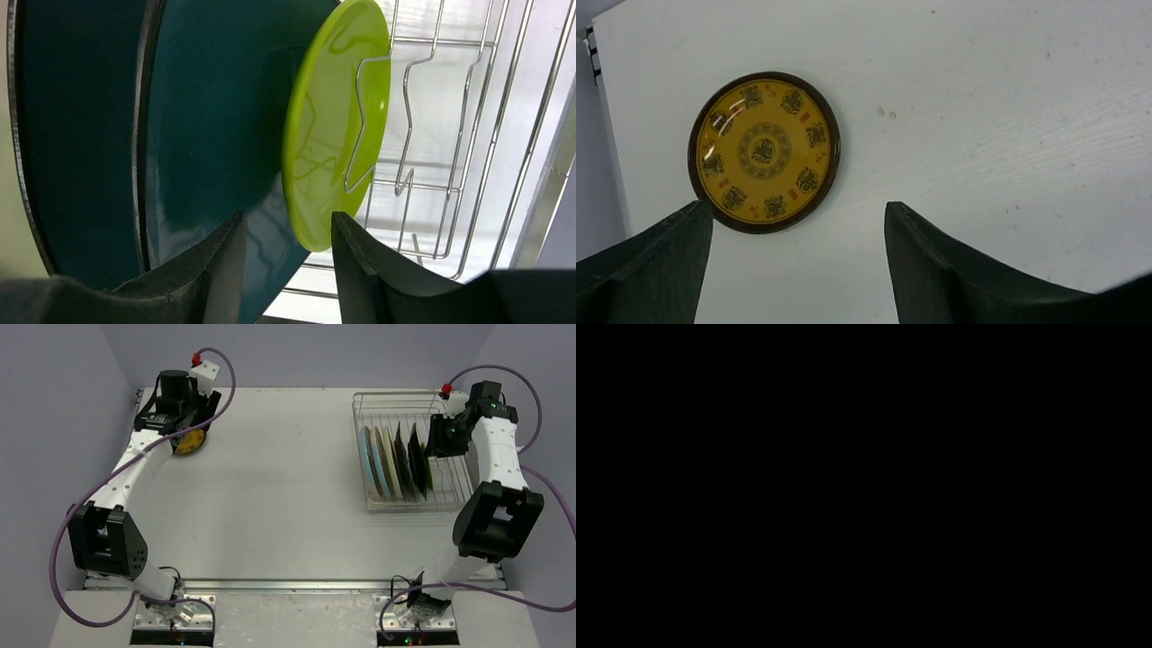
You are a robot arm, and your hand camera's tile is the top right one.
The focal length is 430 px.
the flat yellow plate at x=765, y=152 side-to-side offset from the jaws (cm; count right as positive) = -3.8
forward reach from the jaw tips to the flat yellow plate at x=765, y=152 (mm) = 182
